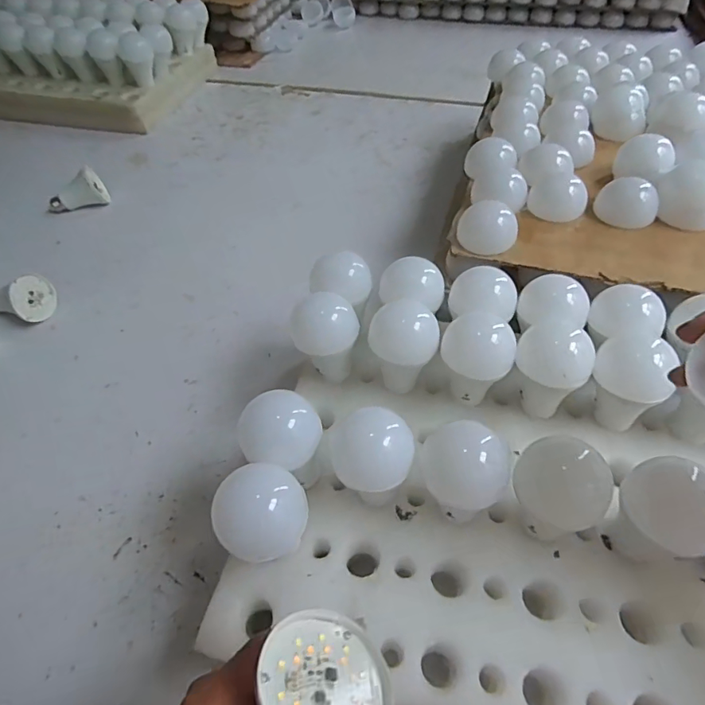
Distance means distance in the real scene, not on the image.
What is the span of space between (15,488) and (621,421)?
2.041ft

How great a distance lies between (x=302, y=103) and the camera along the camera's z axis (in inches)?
44.17

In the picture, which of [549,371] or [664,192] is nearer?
[549,371]

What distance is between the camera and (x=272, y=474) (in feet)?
1.152

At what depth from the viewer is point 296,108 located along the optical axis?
110.8 cm

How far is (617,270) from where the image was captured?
514 mm

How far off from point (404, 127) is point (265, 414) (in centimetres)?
86.4

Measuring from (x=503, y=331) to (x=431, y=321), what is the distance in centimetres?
6.4

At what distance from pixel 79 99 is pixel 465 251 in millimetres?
958

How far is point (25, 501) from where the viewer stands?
508 millimetres

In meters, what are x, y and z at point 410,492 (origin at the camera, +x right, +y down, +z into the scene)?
(0.051, 0.122, 0.425)

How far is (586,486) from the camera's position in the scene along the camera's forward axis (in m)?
0.340

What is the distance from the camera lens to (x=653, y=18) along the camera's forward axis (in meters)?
1.394

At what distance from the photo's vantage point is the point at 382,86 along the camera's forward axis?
4.098 ft

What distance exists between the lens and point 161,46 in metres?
1.063

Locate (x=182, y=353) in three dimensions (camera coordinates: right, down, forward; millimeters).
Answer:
(-223, 2, 637)

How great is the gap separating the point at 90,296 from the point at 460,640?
0.663 m

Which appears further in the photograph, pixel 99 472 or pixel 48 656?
pixel 99 472

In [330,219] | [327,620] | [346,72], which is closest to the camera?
[327,620]

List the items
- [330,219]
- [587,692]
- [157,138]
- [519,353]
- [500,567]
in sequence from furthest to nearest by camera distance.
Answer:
[157,138] > [330,219] > [519,353] > [500,567] > [587,692]

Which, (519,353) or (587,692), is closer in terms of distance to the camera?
(587,692)

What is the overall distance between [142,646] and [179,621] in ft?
0.114

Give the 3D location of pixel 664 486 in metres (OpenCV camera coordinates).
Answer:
(0.215, 0.092, 0.334)
